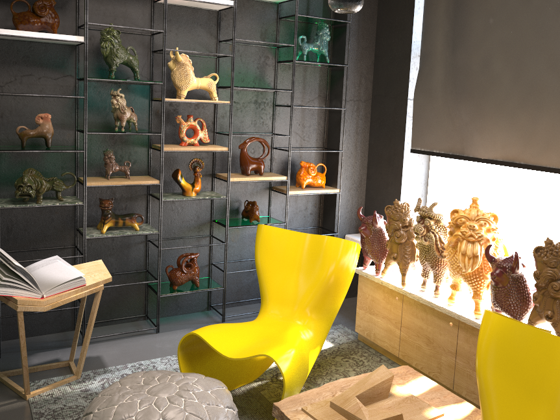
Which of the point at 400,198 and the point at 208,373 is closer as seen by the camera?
the point at 208,373

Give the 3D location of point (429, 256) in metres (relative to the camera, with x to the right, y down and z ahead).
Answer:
(0.88, 0.27, 3.41)

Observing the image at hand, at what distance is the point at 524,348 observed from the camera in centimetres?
209

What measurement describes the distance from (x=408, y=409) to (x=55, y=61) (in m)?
2.92

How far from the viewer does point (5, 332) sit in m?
3.82

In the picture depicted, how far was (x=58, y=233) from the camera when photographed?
386 centimetres

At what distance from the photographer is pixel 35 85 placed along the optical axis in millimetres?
3606

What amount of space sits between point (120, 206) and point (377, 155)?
6.82ft

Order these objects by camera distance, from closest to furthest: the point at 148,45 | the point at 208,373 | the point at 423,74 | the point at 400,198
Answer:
1. the point at 208,373
2. the point at 148,45
3. the point at 423,74
4. the point at 400,198

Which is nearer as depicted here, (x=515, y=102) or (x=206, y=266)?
(x=515, y=102)

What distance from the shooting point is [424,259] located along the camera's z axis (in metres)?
3.46

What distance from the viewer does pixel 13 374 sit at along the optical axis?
11.1 feet

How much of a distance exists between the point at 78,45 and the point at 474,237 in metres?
2.66

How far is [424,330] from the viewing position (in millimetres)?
3482

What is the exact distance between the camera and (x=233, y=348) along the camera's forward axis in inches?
119

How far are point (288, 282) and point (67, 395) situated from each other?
4.44ft

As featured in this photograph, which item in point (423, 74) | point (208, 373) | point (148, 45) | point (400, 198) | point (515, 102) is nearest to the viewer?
point (208, 373)

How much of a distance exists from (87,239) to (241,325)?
1.39 meters

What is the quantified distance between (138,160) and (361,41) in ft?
6.62

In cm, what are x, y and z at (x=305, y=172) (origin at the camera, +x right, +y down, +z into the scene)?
(20, -29, 453)

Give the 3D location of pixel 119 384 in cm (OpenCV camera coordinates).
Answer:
(-73, 79, 266)

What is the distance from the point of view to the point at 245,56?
4.29 m

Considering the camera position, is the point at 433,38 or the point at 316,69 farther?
the point at 316,69
